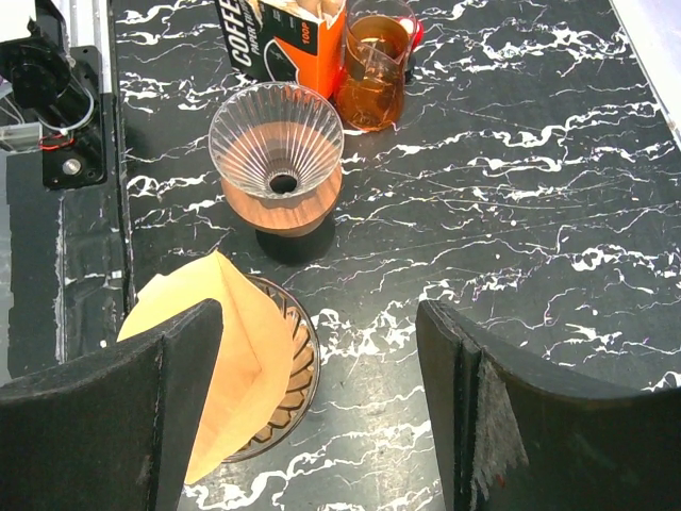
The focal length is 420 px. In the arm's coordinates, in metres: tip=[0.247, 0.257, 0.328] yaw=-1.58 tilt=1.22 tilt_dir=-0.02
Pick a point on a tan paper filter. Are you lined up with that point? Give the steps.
Tan paper filter: at (249, 382)
Spot straight below the gripper: (317, 347)
Gap right in the picture: about -0.047 m
Gap up in the picture: about -0.017 m
Picture right, in the arm's axes = (cos(yaw), sin(yaw)) = (cos(-1.58), sin(-1.58)) = (-0.009, -1.000)
Picture up, in the arm's axes = (-sin(yaw), cos(yaw)) = (1.000, -0.009)
Move = gap right * picture right + gap up * picture up = -0.047 * (-0.009, -1.000) + (-0.017) * (1.000, -0.009) = (-0.017, 0.047) m
New position = tip + move = (0.247, 0.257) + (-0.017, 0.047) = (0.230, 0.304) m
Length of the move = sqrt((-0.017)^2 + 0.047^2) = 0.050 m
Lined up (within 0.02 m)? 0.050 >= 0.02, so no
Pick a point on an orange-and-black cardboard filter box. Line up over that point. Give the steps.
Orange-and-black cardboard filter box: at (278, 42)
Spot straight below the gripper: (317, 347)
Gap right in the picture: about -0.046 m
Gap up in the picture: about 0.342 m
Picture right, in the arm's axes = (cos(yaw), sin(yaw)) = (cos(-1.58), sin(-1.58)) = (-0.009, -1.000)
Picture up, in the arm's axes = (-sin(yaw), cos(yaw)) = (1.000, -0.009)
Move = gap right * picture right + gap up * picture up = -0.046 * (-0.009, -1.000) + 0.342 * (1.000, -0.009) = (0.342, 0.043) m
New position = tip + move = (0.247, 0.257) + (0.342, 0.043) = (0.589, 0.300) m
Length of the move = sqrt(0.342^2 + 0.043^2) = 0.345 m
Lined up before the move (within 0.02 m)? 0.345 >= 0.02, so no
